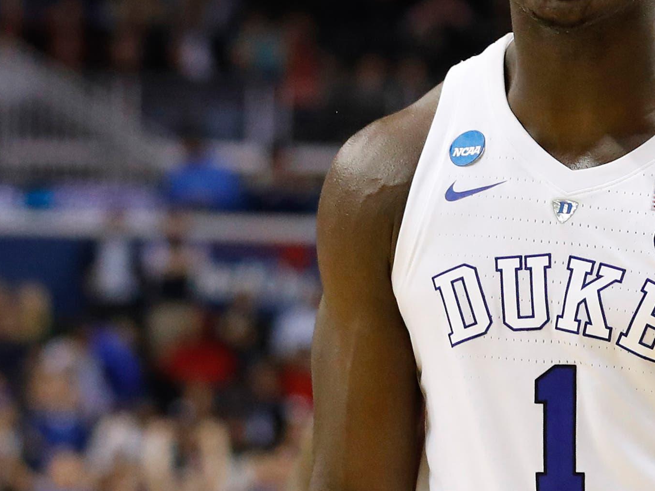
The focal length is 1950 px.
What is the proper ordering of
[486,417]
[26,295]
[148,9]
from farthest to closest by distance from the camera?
[148,9]
[26,295]
[486,417]

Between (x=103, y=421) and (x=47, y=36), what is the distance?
282 inches

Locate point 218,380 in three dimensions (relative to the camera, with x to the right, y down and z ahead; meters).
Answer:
(-0.86, 1.06, 15.31)

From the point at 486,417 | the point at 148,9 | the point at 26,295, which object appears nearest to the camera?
the point at 486,417

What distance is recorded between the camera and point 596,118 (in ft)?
9.87

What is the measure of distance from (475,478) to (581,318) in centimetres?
30

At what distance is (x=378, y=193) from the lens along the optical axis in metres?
3.03

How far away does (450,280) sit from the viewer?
294 cm

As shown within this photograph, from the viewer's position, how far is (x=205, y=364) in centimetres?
1539

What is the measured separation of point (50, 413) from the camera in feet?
46.3

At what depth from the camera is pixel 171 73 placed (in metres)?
18.9

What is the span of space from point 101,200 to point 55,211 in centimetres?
44

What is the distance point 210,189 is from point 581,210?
14636mm

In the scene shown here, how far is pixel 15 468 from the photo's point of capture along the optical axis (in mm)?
13014

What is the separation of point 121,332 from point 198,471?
8.69 ft

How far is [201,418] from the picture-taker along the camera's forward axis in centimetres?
1384

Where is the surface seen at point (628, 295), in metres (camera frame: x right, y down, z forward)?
(0.43, 0.07, 2.85)

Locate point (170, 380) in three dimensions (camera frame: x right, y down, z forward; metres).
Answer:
(-1.22, 1.06, 15.18)

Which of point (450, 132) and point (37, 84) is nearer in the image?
point (450, 132)

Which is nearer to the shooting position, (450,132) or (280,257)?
(450,132)

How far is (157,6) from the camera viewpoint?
793 inches

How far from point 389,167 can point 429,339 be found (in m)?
0.28

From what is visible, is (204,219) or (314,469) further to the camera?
(204,219)
